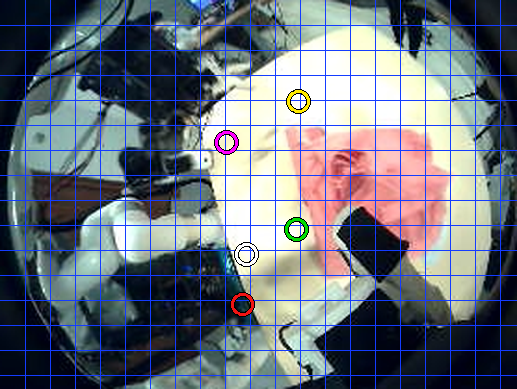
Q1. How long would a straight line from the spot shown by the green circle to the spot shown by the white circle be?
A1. Approximately 15.8 cm.

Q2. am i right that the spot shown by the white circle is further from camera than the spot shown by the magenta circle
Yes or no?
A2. No.

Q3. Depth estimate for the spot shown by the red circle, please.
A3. Approximately 42.4 cm.

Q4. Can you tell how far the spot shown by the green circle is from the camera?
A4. Approximately 30.2 cm.

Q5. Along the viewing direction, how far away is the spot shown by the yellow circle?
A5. Approximately 30.9 cm.

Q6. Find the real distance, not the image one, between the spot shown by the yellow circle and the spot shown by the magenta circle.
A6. Approximately 25.0 cm.

